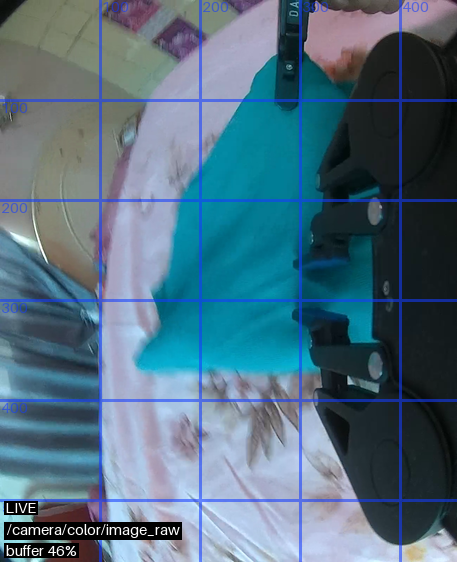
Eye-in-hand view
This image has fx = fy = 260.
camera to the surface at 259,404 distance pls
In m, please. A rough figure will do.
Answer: 0.20 metres
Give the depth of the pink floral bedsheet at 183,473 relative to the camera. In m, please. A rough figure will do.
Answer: 0.23 metres
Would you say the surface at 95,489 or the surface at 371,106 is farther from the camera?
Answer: the surface at 95,489
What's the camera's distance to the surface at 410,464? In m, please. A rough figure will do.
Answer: 0.04 metres
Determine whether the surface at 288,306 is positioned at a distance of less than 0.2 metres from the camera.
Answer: yes
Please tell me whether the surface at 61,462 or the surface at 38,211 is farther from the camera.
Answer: the surface at 38,211
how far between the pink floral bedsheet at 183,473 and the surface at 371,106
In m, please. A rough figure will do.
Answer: 0.33 metres
